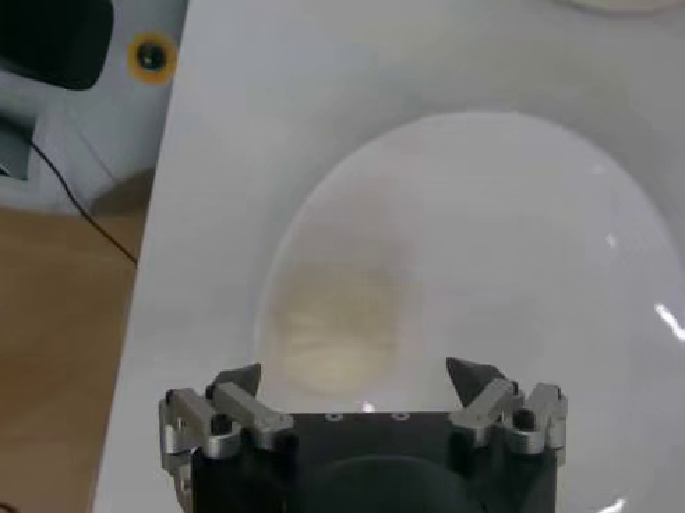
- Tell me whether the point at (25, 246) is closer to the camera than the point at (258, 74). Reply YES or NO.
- NO
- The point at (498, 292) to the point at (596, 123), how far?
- 14.9 centimeters or so.
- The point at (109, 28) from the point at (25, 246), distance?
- approx 57.1 centimeters
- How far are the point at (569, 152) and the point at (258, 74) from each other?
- Best guess: 22.1 centimeters.
